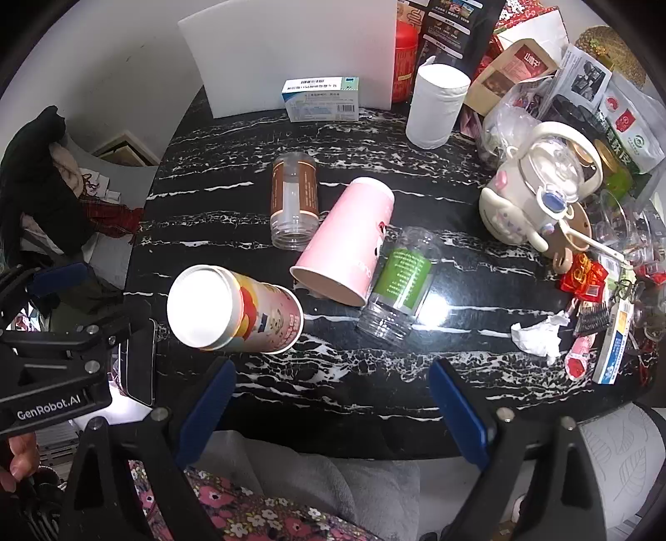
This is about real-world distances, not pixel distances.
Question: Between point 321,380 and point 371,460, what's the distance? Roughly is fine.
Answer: Straight line: 0.14 metres.

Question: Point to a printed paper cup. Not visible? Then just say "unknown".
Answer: 237,312

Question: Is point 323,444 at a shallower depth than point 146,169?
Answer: Yes.

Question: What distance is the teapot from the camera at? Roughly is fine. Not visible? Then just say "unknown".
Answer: Roughly 0.19 metres.

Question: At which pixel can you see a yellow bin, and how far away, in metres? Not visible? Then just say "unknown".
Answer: unknown

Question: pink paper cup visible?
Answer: Yes.

